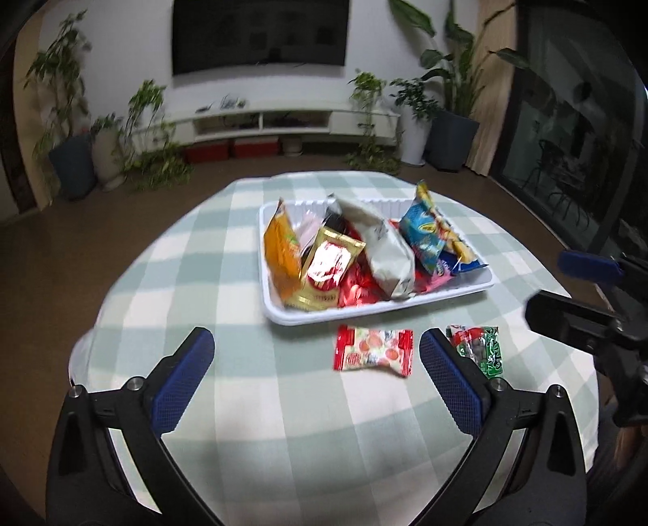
What's the straight distance from point column 199, row 351 over to point column 468, row 172?
A. 144.6cm B. 261.6cm
B.
What's the straight distance from point column 107, row 242 over to point column 136, row 98?
A. 109.5cm B. 50.8cm C. 235.9cm D. 23.6cm
A.
What's the straight distance from point column 120, row 146 over to point column 361, row 285?
A. 118.9cm B. 360.1cm C. 206.9cm
C.
If I'm looking through this camera, how far away is point column 199, row 351?
A. 9.2cm B. 17.5cm C. 33.3cm
A.
